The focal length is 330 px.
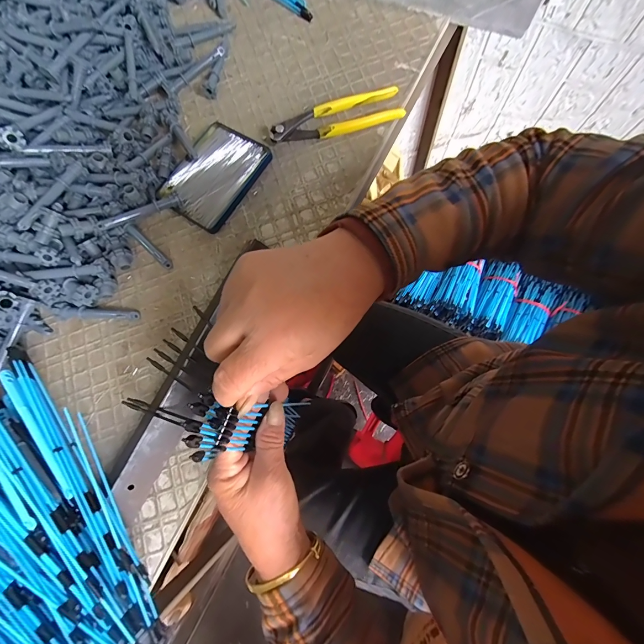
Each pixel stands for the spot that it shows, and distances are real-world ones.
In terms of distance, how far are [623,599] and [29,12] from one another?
30.25 inches

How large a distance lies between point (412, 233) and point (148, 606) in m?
0.370

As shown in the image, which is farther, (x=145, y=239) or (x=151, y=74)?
(x=151, y=74)

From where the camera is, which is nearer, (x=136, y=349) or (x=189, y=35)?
(x=136, y=349)

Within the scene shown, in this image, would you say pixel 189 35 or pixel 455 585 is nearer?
pixel 455 585

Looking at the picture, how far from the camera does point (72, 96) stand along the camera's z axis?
1.338 ft

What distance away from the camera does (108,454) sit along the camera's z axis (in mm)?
345

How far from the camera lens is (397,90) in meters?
0.410

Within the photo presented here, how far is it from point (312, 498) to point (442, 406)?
0.248 metres

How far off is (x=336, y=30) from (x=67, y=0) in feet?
1.142

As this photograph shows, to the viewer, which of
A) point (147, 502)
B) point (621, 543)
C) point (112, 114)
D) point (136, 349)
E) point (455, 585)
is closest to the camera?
point (621, 543)

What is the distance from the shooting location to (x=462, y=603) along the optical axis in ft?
0.663

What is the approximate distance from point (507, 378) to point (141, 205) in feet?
1.410

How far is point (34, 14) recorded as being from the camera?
1.352 feet

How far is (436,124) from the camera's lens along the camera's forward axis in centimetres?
81.0

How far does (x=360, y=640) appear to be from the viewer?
9.80 inches

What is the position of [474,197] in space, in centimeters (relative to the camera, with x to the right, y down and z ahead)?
(10.9, -8.9, 23.3)

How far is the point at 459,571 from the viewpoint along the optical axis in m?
0.215

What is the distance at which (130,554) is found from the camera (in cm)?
28.9

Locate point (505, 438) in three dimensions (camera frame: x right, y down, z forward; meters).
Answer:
(0.123, 0.078, 0.219)

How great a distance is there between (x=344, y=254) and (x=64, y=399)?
367mm

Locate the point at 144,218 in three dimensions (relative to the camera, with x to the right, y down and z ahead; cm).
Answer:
(-22.4, -13.0, 41.3)

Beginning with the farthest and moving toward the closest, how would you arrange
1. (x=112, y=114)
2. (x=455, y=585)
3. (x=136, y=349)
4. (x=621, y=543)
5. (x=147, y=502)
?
(x=112, y=114)
(x=136, y=349)
(x=147, y=502)
(x=455, y=585)
(x=621, y=543)
